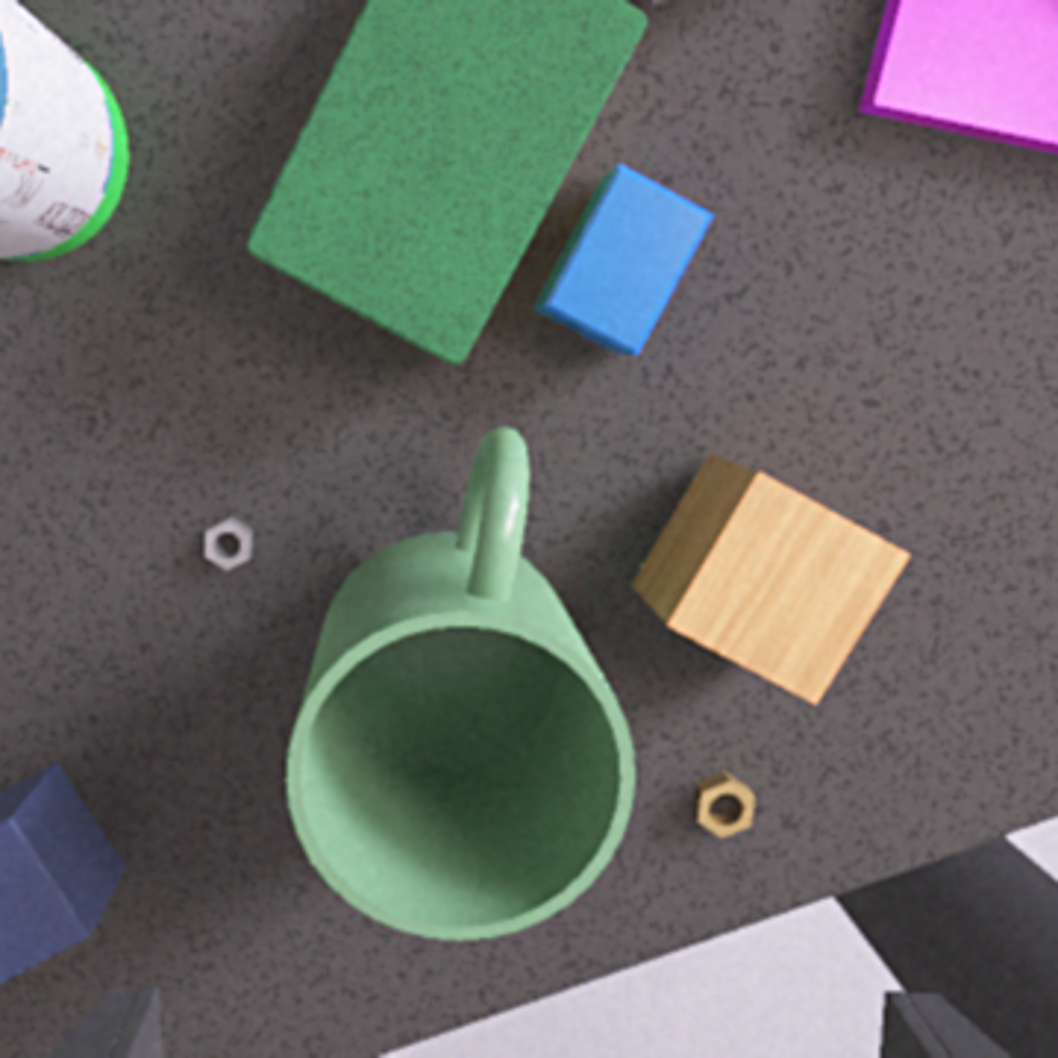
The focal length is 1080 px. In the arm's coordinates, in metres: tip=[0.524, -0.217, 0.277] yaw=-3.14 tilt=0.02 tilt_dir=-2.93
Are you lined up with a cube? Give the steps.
Cube: pixel (768, 577)
Spot straight below the gripper: (450, 613)
Error right in the picture ≈ 0.081 m
Error up in the picture ≈ 0.020 m
Picture right, in the arm's axes = (cos(yaw), sin(yaw)) = (cos(-3.14), sin(-3.14)) = (-1.000, -0.002)
Picture up, in the arm's axes = (-sin(yaw), cos(yaw)) = (0.002, -1.000)
Move = error right × picture right + error up × picture up = 0.081 × (-1.000, -0.002) + 0.020 × (0.002, -1.000) = (-0.081, -0.020) m
New position = tip + move = (0.524, -0.217) + (-0.081, -0.020) = (0.443, -0.237) m
Length of the move = √((-0.081)² + (-0.020)²) = 0.083 m
Lined up (within 0.02 m)? 0.083 ≥ 0.02, so no
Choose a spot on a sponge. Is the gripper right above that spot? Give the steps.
Sponge: pixel (439, 157)
Spot straight below the gripper: (450, 613)
Error right in the picture ≈ -0.004 m
Error up in the picture ≈ 0.125 m
Picture right, in the arm's axes = (cos(yaw), sin(yaw)) = (cos(-3.14), sin(-3.14)) = (-1.000, -0.002)
Picture up, in the arm's axes = (-sin(yaw), cos(yaw)) = (0.002, -1.000)
Move = error right × picture right + error up × picture up = -0.004 × (-1.000, -0.002) + 0.125 × (0.002, -1.000) = (0.004, -0.125) m
New position = tip + move = (0.524, -0.217) + (0.004, -0.125) = (0.528, -0.342) m
Length of the move = √(0.004² + (-0.125)²) = 0.125 m
Lined up (within 0.02 m)? 0.125 ≥ 0.02, so no
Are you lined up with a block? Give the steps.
Block: pixel (621, 260)
Spot straight below the gripper: (450, 613)
Error right in the picture ≈ 0.044 m
Error up in the picture ≈ 0.101 m
Picture right, in the arm's axes = (cos(yaw), sin(yaw)) = (cos(-3.14), sin(-3.14)) = (-1.000, -0.002)
Picture up, in the arm's axes = (-sin(yaw), cos(yaw)) = (0.002, -1.000)
Move = error right × picture right + error up × picture up = 0.044 × (-1.000, -0.002) + 0.101 × (0.002, -1.000) = (-0.044, -0.101) m
New position = tip + move = (0.524, -0.217) + (-0.044, -0.101) = (0.480, -0.318) m
Length of the move = √((-0.044)² + (-0.101)²) = 0.110 m
Lined up (within 0.02 m)? 0.110 ≥ 0.02, so no
